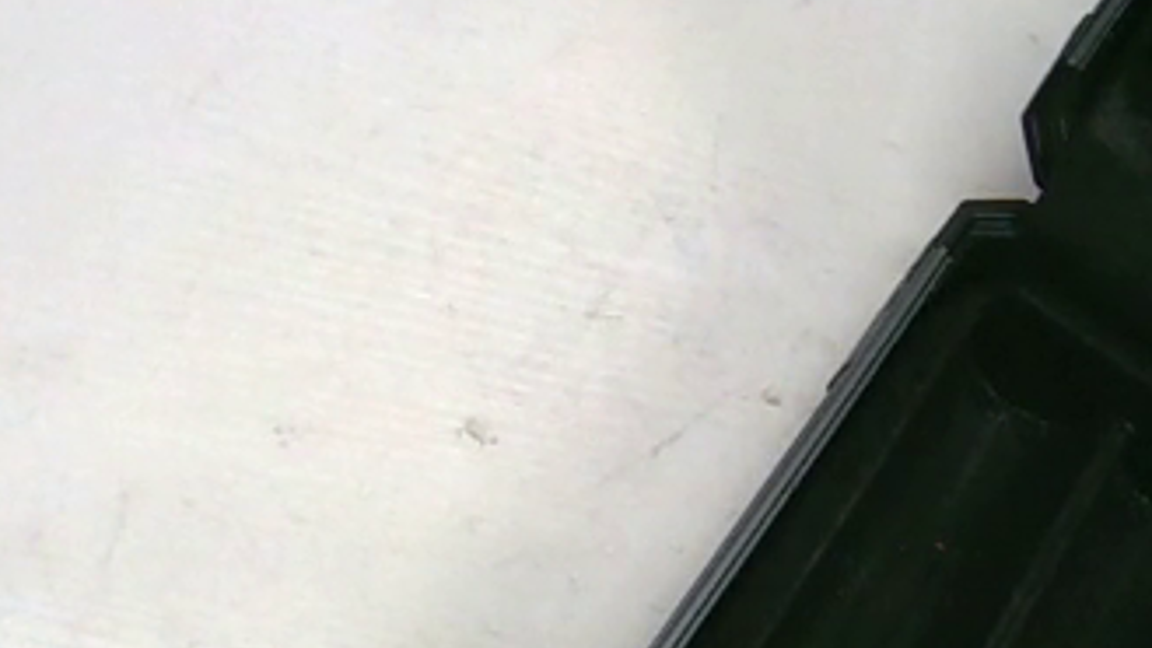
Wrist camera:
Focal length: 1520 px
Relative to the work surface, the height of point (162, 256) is 0.0 centimetres.
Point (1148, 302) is 5.1 centimetres above the work surface.
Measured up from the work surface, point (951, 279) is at 4.8 centimetres.
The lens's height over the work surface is 31.3 centimetres.
